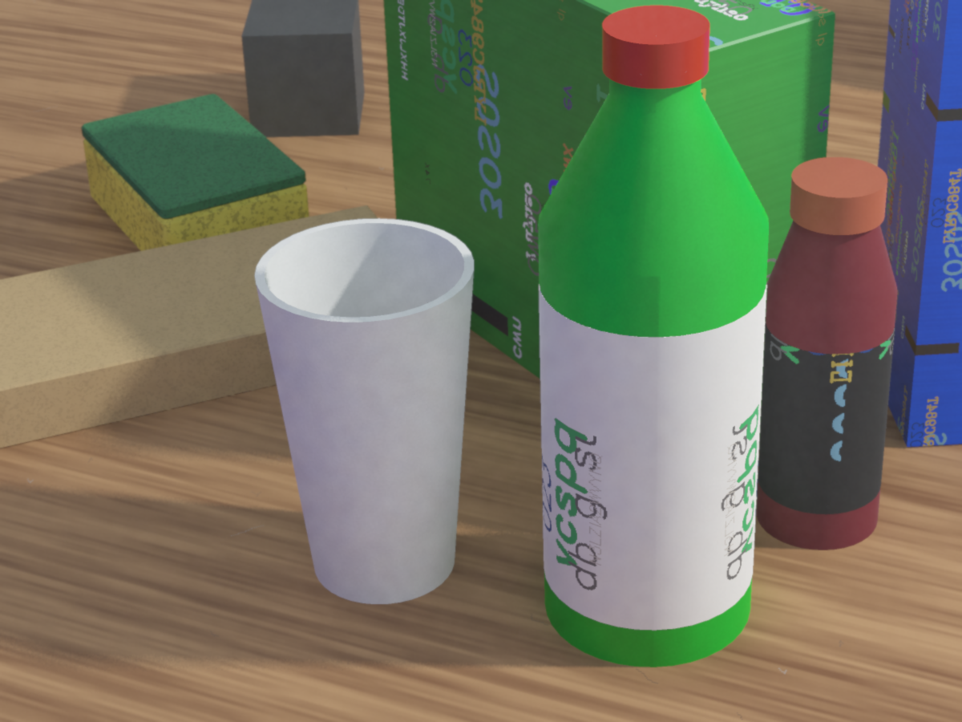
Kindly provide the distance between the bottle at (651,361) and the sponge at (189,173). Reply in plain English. Estimated: 35.3 centimetres.
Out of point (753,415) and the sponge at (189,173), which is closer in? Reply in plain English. Looks like point (753,415).
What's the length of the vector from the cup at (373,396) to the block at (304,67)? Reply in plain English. Somewhere around 39.4 centimetres.
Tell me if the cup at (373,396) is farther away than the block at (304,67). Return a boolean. false
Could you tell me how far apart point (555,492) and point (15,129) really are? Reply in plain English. approx 49.3 centimetres
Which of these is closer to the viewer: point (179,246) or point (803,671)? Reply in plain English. Point (803,671), by the look of it.
